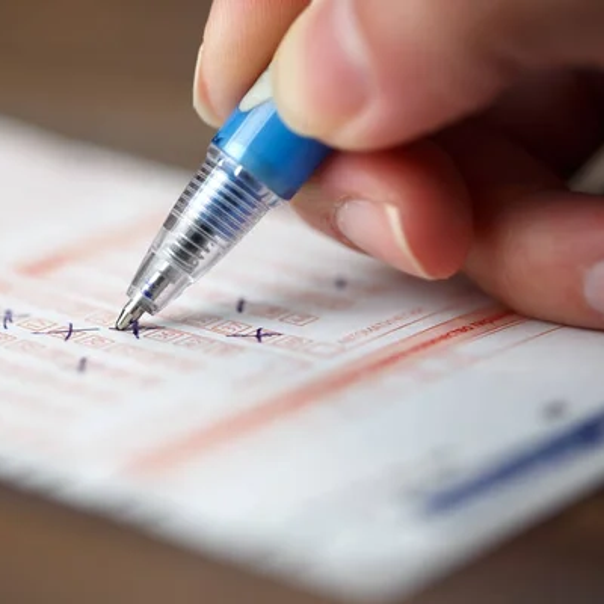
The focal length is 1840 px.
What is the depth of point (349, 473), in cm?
16.9
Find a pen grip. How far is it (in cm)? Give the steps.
Location: (269, 142)
Edges: (237, 106), (302, 184)
Size in the image = √((302 − 237)² + (184 − 106)²) = 102 px
Actual size ≈ 1.1 cm
Depth = focal length × actual size / size in the image = 1840 × 1.1 / 102 = 19.8 cm
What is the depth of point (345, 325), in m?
0.204
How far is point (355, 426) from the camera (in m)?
0.177
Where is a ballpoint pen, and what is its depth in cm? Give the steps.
Location: (224, 201)
Edges: (121, 328), (281, 120)
Size in the image = √((281 − 121)² + (328 − 120)²) = 262 px
Actual size ≈ 2.9 cm
Depth = focal length × actual size / size in the image = 1840 × 2.9 / 262 = 20.4 cm
